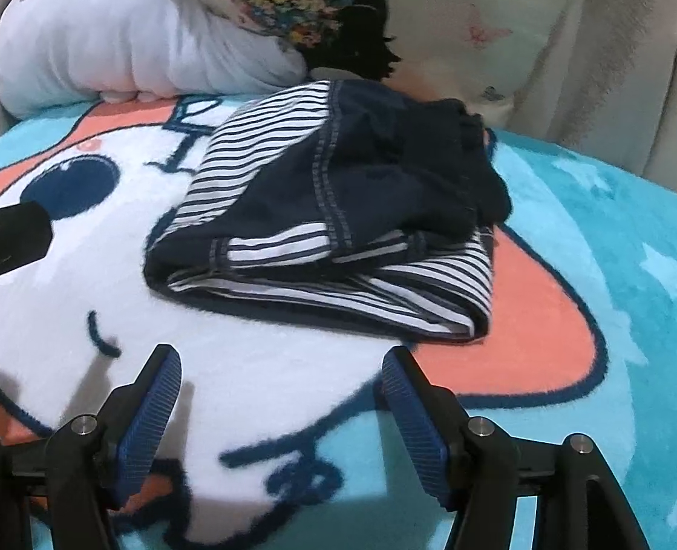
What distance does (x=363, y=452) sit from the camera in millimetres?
126

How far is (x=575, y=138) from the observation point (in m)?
0.311

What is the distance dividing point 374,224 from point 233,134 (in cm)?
11.2

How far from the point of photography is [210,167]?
0.193 metres

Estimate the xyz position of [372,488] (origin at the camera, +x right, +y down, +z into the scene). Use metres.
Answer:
(0.015, 0.076, 0.117)

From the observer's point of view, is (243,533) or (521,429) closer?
(243,533)

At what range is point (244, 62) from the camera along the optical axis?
30.2cm

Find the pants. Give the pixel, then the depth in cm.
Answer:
(335,217), 15.0 cm

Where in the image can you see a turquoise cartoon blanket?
[650,320]

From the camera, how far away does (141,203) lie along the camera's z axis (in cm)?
22.1

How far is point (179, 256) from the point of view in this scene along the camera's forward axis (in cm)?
15.2

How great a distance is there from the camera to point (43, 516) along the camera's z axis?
0.090 metres

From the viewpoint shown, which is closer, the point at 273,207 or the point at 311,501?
the point at 311,501

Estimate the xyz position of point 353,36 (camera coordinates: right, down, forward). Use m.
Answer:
(0.018, -0.184, 0.247)

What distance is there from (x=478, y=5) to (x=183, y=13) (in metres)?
0.267

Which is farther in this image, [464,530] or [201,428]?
[201,428]

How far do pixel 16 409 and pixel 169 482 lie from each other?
0.089m

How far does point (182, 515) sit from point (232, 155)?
0.592 feet

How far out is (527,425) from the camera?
0.133 metres
